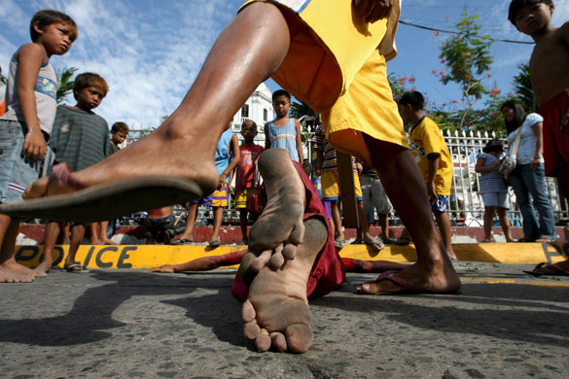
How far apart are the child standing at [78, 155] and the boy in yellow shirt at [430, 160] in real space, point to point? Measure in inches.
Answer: 96.1 inches
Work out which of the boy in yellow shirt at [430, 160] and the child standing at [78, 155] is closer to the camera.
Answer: the child standing
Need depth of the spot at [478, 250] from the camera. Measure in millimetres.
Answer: 3089 millimetres
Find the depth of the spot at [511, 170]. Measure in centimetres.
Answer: 361.2 centimetres
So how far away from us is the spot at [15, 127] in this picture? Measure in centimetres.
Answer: 199.0 centimetres
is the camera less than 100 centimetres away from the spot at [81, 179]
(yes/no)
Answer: yes
